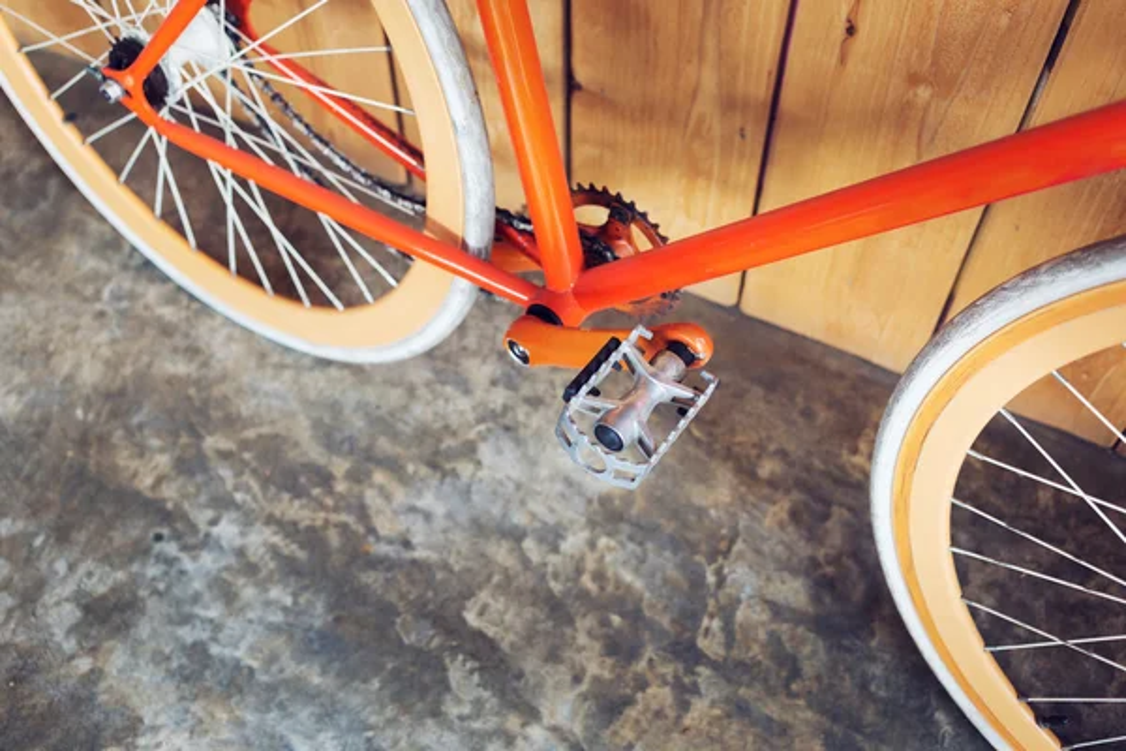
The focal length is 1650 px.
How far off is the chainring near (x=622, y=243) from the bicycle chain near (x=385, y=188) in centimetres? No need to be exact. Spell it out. Twenty-three centimetres
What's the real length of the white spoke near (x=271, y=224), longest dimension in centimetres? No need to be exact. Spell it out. Twenty-eight centimetres
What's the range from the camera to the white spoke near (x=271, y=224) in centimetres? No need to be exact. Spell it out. One hundred sixty-seven centimetres
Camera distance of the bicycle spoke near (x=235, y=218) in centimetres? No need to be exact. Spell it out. One hundred seventy centimetres
